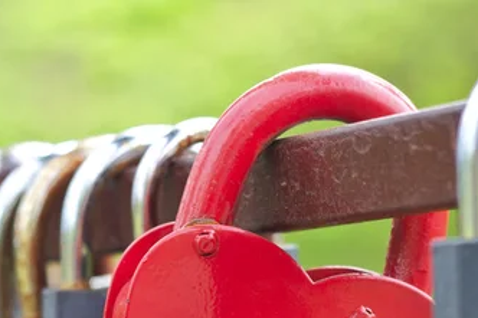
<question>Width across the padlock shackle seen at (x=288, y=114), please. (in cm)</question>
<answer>6.2</answer>
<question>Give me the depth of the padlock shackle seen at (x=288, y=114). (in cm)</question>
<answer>61.8</answer>
